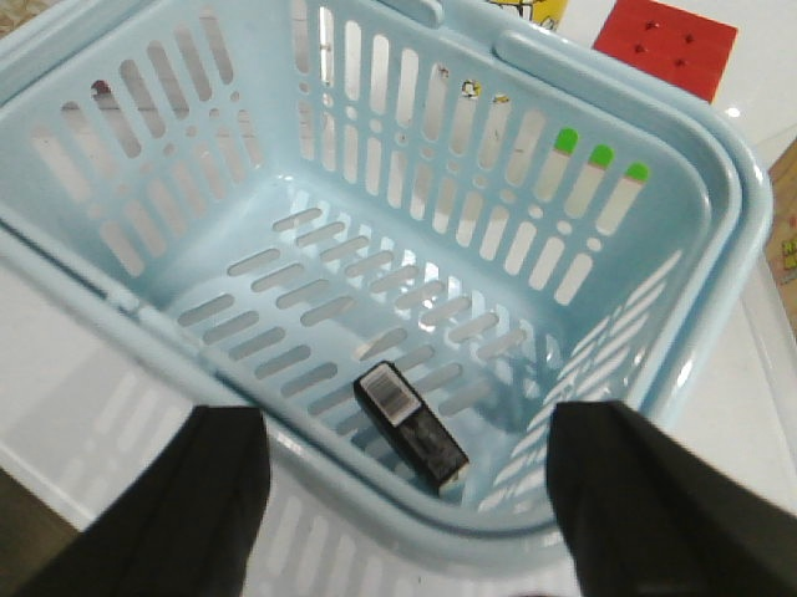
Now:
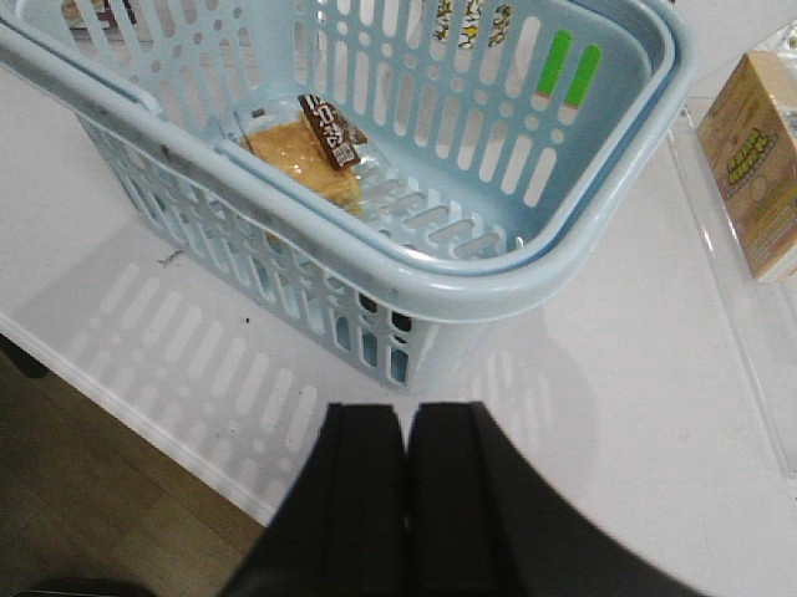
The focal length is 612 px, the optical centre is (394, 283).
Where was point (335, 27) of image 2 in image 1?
[344, 112]
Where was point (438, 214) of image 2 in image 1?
[460, 306]
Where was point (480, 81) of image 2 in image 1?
[505, 181]
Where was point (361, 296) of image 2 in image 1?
hidden
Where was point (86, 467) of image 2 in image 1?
hidden
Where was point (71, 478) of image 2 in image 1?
hidden
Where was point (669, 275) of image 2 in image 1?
[717, 376]
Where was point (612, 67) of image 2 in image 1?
[661, 188]
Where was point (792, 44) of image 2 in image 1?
out of view
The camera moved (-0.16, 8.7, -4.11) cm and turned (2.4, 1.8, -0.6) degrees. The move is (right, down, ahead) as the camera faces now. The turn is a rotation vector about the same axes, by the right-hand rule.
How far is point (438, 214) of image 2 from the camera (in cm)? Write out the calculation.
Same point in image 1: (460, 306)
Lens distortion: small
Without the rotation = (460, 306) rotated by (-2.4, -1.8, 0.6) degrees = (440, 332)
Shift in y = 332 - 214 = 118 px
Pixels from centre = 332 - 283 = 49 px
Depth = (focal length × move down - pixels from centre × move ahead) / shift = (612 × 8.7 - 49 × (-4.11)) / 118 = (5324.4 - (-201.39)) / 118 = 5525.79 / 118 = 46.8 cm
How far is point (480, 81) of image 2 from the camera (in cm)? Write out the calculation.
Same point in image 1: (505, 181)
Lens distortion: small
Without the rotation = (505, 181) rotated by (-2.4, -1.8, 0.6) degrees = (486, 209)
Shift in y = 209 - 81 = 128 px
Pixels from centre = 209 - 283 = -74 px
Depth = (focal length × move down - pixels from centre × move ahead) / shift = (612 × 8.7 - (-74) × (-4.11)) / 128 = (5324.4 - 304.14) / 128 = 5020.26 / 128 = 39.2 cm
